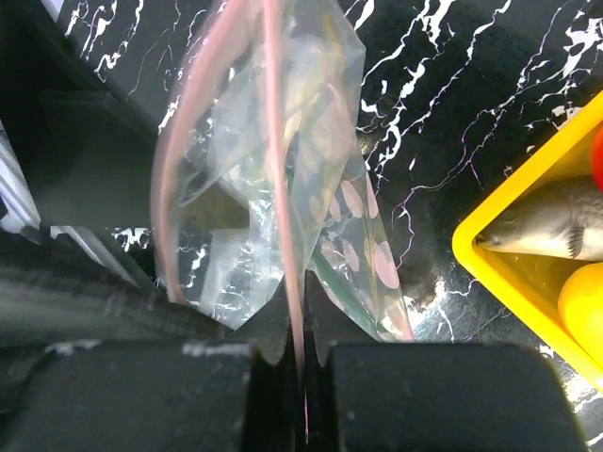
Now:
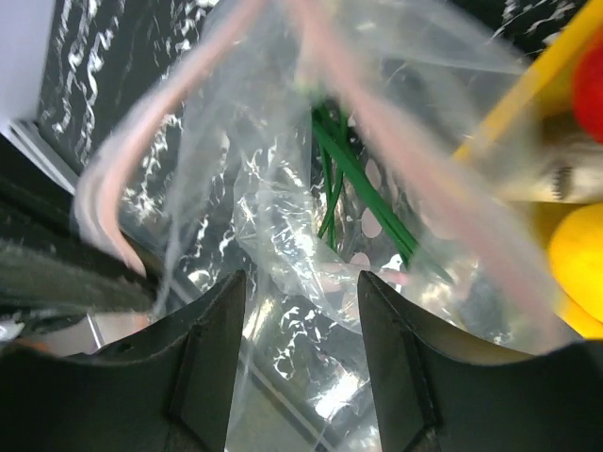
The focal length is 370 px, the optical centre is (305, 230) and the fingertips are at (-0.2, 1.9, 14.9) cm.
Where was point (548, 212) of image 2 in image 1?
[560, 273]
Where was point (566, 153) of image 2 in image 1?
[579, 214]
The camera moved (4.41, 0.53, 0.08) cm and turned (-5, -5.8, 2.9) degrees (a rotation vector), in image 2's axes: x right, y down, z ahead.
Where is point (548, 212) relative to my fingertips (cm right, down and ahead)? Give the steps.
In image 1: (560, 273)
Lens distortion: small
Without the rotation = (560, 273) rotated by (5, 5.8, -2.9) degrees = (619, 228)
Shift in x = 619 - 548 = 71 px
Pixels from centre = 619 - 305 = 314 px
Depth = (focal length * move right - pixels from centre * move ahead) / shift = (370 * 4.41 - 314 * 0.08) / 71 = (1631.7 - 25.12) / 71 = 1606.58 / 71 = 22.6 cm
Right of the camera: about 15.1 cm
Down from the camera: about -1.1 cm
Offset = (right, down, depth) - fingertips = (15.1, -1.1, 22.6) - (-0.2, 1.9, 14.9) = (15.3, -3.0, 7.7) cm
Between the fingers? no
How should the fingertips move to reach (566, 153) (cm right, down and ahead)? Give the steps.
In image 1: (579, 214)
Lens distortion: small
Without the rotation = (579, 214) rotated by (5, 5.8, -2.9) degrees = (643, 162)
Shift in x = 643 - 566 = 77 px
Pixels from centre = 643 - 305 = 338 px
Depth = (focal length * move right - pixels from centre * move ahead) / shift = (370 * 4.41 - 338 * 0.08) / 77 = (1631.7 - 27.04) / 77 = 1604.66 / 77 = 20.8 cm
Right of the camera: about 14.9 cm
Down from the camera: about -4.4 cm
Offset = (right, down, depth) - fingertips = (14.9, -4.4, 20.8) - (-0.2, 1.9, 14.9) = (15.1, -6.3, 5.9) cm
Between the fingers? no
